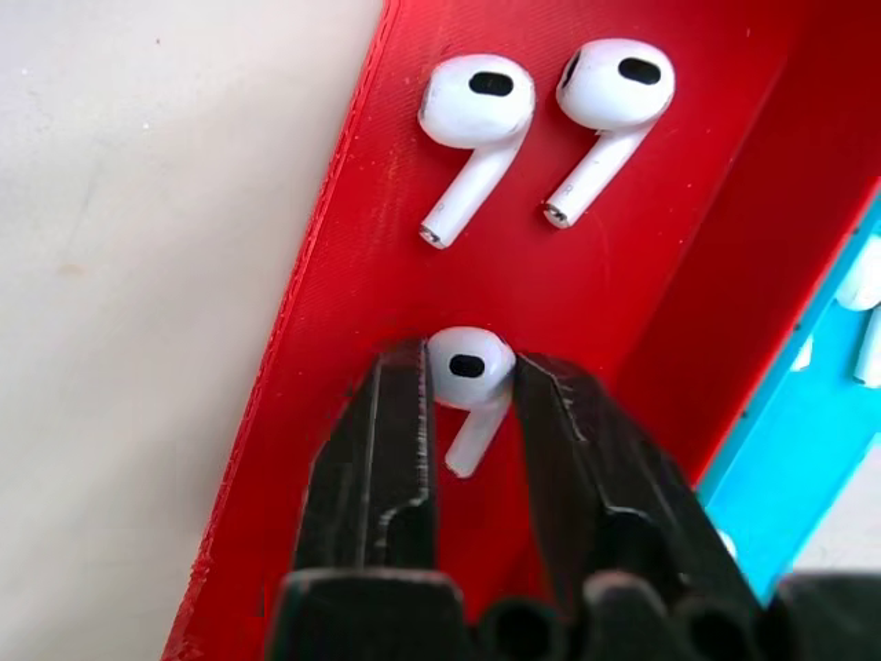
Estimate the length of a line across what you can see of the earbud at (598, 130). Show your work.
Actual span ≈ 1.5 cm
Edge pixels: (559, 102), (630, 154)
Span in pixels = √((630 - 559)² + (154 - 102)²) = 88 px
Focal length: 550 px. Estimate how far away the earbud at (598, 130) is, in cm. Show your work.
Depth = focal length × actual span / span in pixels = 550 × 1.5 / 88 = 9.4 cm
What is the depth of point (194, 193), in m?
0.094
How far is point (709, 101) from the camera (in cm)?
9.9
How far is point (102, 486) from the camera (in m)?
0.106
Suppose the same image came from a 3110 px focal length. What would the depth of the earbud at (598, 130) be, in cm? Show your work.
Depth = focal length × actual span / span in pixels = 3110 × 1.5 / 88 = 53.0 cm
